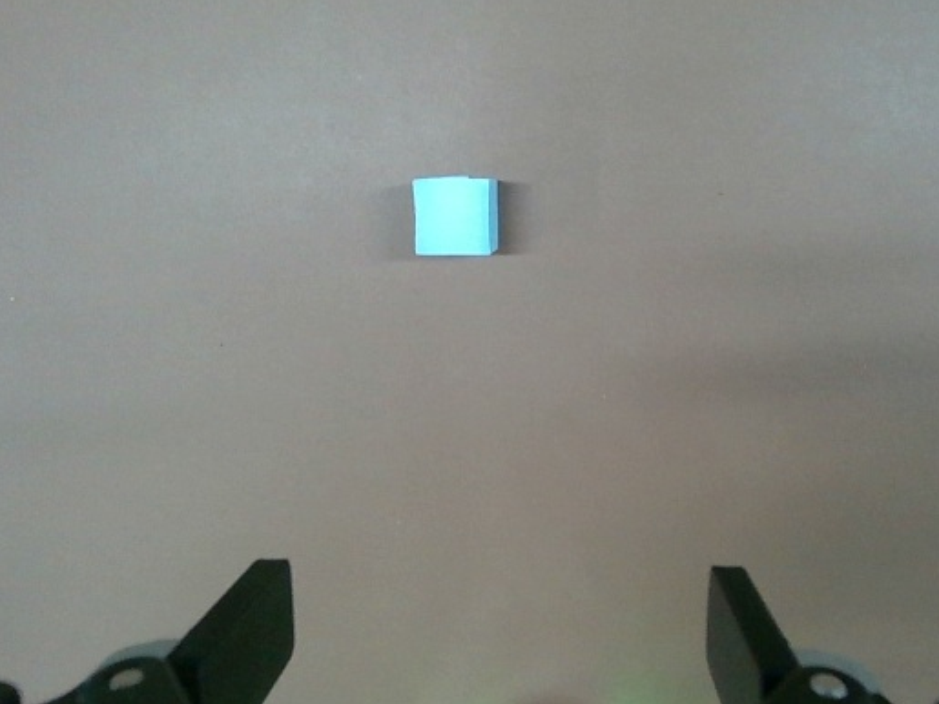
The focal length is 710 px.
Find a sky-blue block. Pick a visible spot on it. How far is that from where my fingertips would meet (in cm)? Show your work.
Where the fingertips would meet: pixel (501, 607), depth ≈ 16.4 cm
Sky-blue block: pixel (456, 208), depth ≈ 54.8 cm
Forward = object depth − fingertip depth = 54.8 − 16.4 = 38.4 cm
Right of the fingertips ≈ -5.8 cm
Down from the fingertips ≈ -16.4 cm
Straight-line distance = √(forward² + right² + down²) = √(38.4² + (-5.8)² + (-16.4)²) = 42.2 cm
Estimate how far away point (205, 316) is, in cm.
63.5
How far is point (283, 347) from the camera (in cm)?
63.9
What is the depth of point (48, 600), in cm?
70.2
